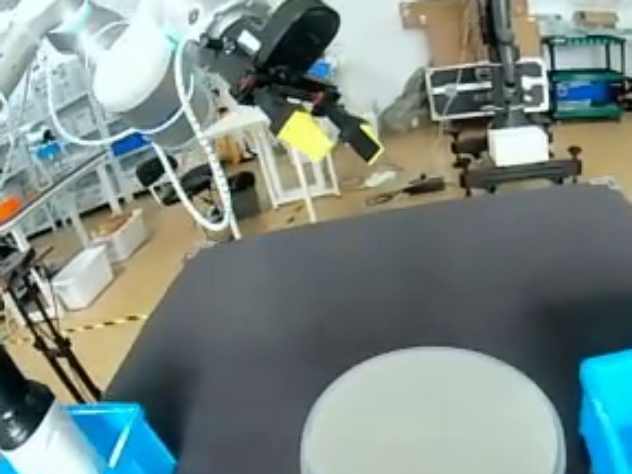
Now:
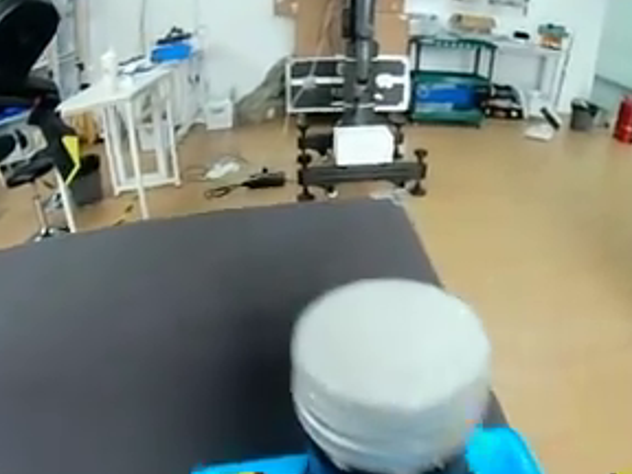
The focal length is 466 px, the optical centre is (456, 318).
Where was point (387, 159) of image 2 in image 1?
[543, 157]
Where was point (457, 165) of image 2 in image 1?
[607, 160]
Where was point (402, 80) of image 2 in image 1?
[540, 80]
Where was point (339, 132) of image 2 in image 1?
[493, 135]
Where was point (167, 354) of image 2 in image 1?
[463, 312]
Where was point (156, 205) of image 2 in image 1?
[322, 213]
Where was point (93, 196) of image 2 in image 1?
[250, 210]
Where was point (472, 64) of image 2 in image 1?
[604, 60]
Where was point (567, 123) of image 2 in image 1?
out of view
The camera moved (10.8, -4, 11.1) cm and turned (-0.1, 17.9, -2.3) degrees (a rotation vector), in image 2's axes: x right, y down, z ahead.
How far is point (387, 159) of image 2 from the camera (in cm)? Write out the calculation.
Match in image 1: (543, 157)
Lens distortion: too large to triangulate
Estimated depth ≈ 230.6 cm
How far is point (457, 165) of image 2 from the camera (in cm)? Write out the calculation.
Match in image 1: (607, 160)
Lens distortion: too large to triangulate
Estimated depth ≈ 280.7 cm
